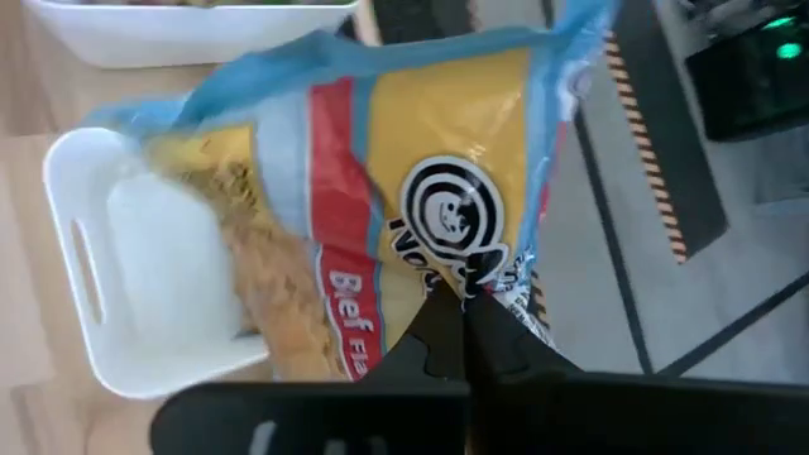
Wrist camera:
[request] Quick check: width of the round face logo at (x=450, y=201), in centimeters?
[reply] 2.2 centimeters
